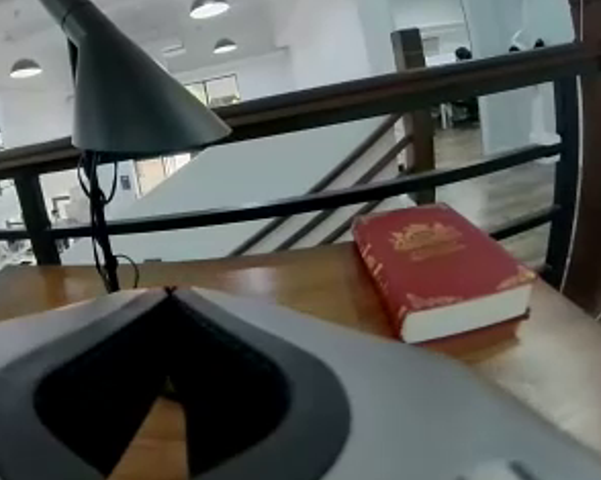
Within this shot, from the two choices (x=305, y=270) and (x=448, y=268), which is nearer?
(x=448, y=268)

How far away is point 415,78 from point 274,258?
0.48 metres

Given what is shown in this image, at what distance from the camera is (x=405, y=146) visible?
2.27 metres

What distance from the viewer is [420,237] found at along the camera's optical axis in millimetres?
638

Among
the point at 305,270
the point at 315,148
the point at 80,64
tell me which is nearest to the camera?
the point at 80,64

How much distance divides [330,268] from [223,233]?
63.30 inches

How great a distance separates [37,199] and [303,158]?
1.80 metres

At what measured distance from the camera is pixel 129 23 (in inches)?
186.88

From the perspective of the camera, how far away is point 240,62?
6.46 meters

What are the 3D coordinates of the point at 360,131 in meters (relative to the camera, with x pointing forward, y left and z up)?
(2.206, -0.454, 0.729)

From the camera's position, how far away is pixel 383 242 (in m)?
0.64

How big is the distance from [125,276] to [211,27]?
7.12 metres

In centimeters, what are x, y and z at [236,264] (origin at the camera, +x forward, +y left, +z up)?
(69.8, 13.7, -5.7)

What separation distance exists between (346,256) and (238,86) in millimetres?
7107

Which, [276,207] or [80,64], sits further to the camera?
[276,207]

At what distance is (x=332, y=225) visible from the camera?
2.33m

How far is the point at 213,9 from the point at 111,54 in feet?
14.36

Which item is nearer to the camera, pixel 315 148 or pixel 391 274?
pixel 391 274

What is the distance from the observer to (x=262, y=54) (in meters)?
6.50

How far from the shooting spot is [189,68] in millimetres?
6220

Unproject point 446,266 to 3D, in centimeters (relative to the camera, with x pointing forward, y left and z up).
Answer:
(53.8, -23.4, -4.9)

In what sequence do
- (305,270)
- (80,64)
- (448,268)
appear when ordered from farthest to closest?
(305,270) > (448,268) > (80,64)

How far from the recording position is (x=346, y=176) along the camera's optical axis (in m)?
2.24
